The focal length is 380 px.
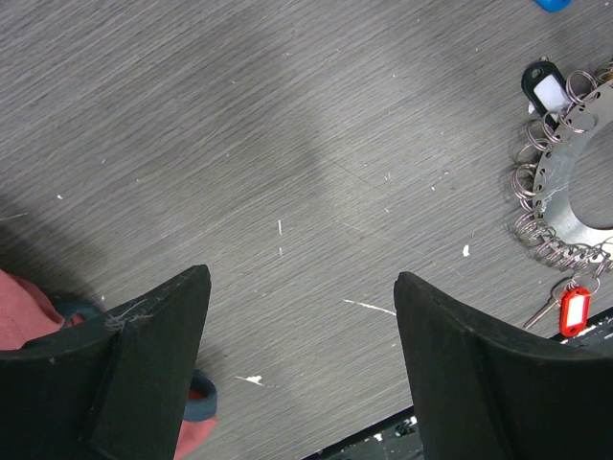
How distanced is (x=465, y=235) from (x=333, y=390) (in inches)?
6.37

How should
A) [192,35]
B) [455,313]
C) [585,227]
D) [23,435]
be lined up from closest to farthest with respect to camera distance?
[23,435], [455,313], [192,35], [585,227]

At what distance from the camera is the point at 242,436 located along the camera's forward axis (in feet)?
1.03

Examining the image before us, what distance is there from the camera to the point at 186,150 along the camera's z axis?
0.751 ft

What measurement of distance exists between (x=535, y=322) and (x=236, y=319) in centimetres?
24.2

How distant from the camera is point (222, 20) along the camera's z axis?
8.13 inches

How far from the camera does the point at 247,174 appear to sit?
0.780 ft

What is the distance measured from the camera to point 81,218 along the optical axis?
0.774 feet

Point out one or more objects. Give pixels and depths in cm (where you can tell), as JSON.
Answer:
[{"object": "red-tagged key", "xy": [574, 309], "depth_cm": 30.0}, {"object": "ring", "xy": [565, 192]}]

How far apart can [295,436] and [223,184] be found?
22.5cm

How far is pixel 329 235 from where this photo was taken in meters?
0.26

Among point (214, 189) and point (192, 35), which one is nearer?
point (192, 35)

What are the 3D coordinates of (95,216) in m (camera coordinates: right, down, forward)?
(-0.134, -0.010, 0.236)

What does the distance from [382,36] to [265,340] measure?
0.22 metres

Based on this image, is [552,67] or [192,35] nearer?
[192,35]

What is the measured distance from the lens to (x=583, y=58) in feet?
0.77

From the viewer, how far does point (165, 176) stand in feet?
0.76

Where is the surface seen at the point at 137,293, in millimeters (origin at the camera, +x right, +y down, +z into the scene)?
(-117, 43, 258)
